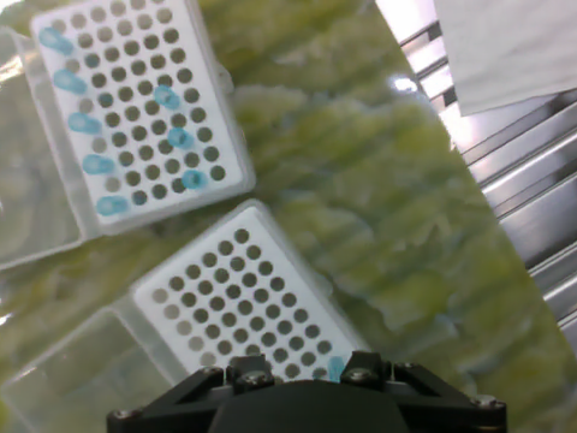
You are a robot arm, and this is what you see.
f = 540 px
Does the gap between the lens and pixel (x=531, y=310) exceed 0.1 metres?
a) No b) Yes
b
